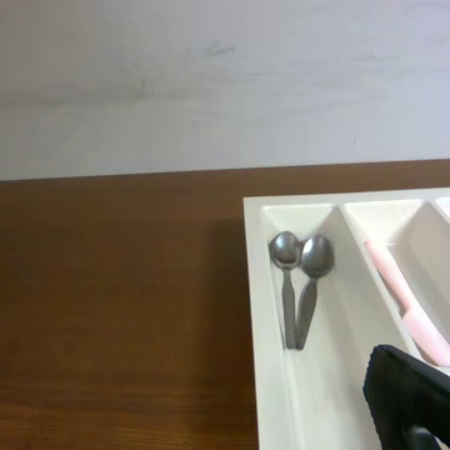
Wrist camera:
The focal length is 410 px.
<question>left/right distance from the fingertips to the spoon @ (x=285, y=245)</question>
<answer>4.1 inches right or so.</answer>
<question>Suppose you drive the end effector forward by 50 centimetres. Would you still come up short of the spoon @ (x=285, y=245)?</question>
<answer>No.</answer>
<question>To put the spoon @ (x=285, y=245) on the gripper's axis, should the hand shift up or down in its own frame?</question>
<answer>It's down.</answer>
